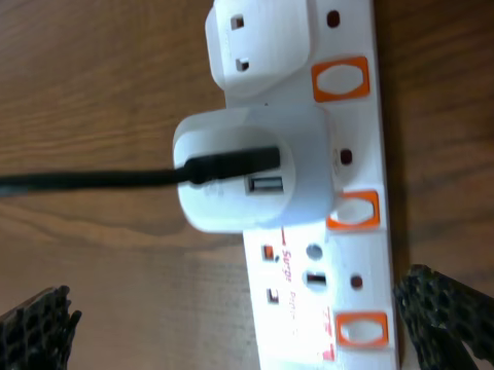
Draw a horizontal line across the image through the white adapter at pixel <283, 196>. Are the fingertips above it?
No.

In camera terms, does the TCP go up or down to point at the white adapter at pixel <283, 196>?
Up.

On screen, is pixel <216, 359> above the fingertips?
No.

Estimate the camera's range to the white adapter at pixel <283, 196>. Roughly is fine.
12 cm.

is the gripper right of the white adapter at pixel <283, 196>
No.

